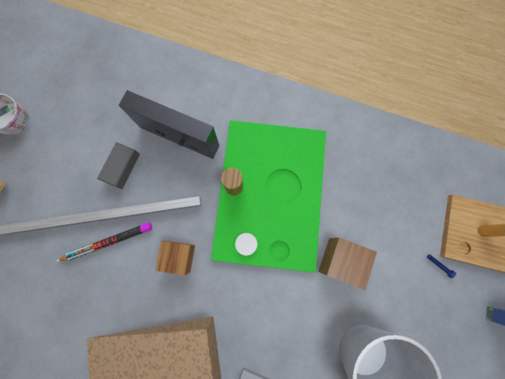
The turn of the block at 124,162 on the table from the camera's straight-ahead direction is 22 degrees.
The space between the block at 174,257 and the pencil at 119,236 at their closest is 2.5 centimetres.
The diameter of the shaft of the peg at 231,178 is 2.3 centimetres.
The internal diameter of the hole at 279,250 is 2.5 centimetres.
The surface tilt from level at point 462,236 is 0 degrees.
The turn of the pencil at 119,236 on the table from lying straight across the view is 21 degrees.
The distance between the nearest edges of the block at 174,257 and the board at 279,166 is 2.2 centimetres.
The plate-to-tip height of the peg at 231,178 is 4.9 centimetres.
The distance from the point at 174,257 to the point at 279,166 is 16.5 centimetres.
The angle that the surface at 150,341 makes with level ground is 20 degrees.
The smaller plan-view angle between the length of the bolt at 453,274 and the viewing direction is 51 degrees.
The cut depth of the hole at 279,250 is 0.6 centimetres.
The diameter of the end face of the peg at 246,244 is 2.6 centimetres.
